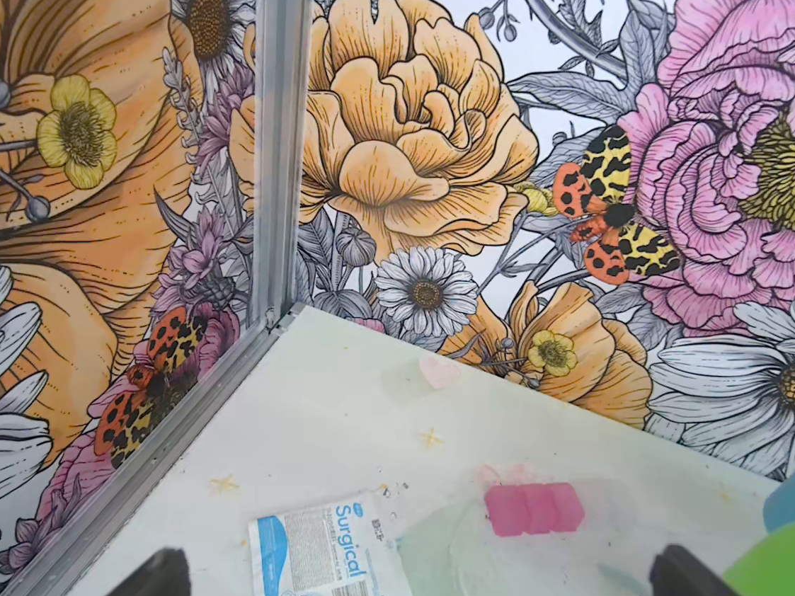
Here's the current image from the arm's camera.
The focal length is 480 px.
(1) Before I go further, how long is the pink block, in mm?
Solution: about 91 millimetres
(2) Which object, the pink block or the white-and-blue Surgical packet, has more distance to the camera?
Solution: the pink block
